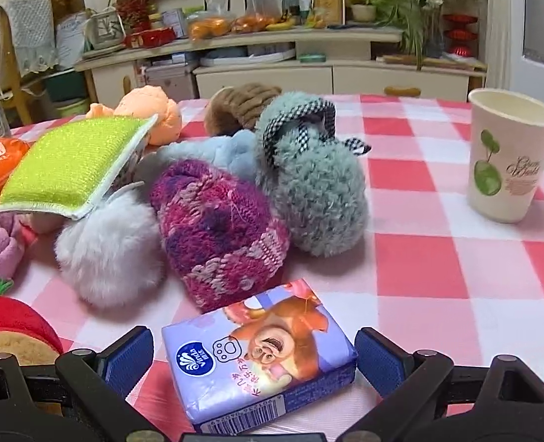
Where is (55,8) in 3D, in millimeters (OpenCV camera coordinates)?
(-1242, -1272, 1621)

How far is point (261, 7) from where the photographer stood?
1.28 metres

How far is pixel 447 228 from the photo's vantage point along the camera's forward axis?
223 mm

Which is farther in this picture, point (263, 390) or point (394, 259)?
point (394, 259)

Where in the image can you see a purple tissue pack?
(262, 356)

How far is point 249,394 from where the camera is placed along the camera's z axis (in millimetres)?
110

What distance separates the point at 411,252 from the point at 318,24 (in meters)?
1.30

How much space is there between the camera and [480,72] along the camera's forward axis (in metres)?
1.11

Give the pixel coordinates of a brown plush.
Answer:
[247, 105]

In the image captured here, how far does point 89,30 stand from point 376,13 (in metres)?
1.36

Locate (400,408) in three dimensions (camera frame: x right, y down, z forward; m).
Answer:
(0.026, 0.037, 0.063)

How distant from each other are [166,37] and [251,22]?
38.0 centimetres

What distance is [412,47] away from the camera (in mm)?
1185

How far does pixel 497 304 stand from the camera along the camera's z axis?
17.0 cm

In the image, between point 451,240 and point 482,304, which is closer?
point 482,304

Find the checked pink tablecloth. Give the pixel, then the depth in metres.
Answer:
(500,277), 0.185 metres

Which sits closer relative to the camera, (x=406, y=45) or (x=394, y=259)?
(x=394, y=259)

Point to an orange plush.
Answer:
[164,112]

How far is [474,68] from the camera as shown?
1.12m

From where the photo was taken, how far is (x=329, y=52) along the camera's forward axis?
1.28 m

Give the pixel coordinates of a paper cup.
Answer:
(510, 157)

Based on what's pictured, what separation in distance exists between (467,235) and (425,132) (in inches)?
6.10
